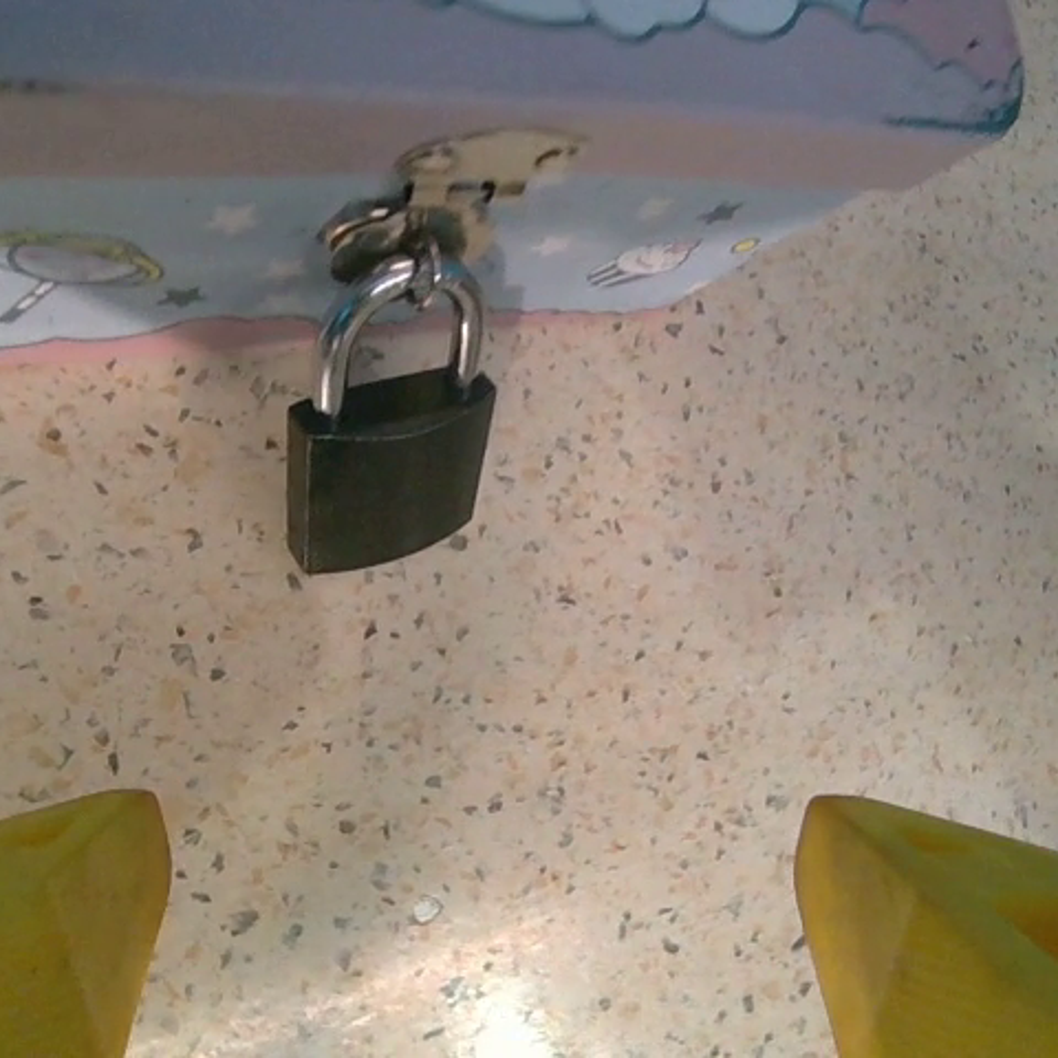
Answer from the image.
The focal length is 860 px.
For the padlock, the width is 1.2 inches.
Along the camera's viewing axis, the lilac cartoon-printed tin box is 3.0 inches out.
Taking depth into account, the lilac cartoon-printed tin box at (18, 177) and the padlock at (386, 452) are 2.3 inches apart.
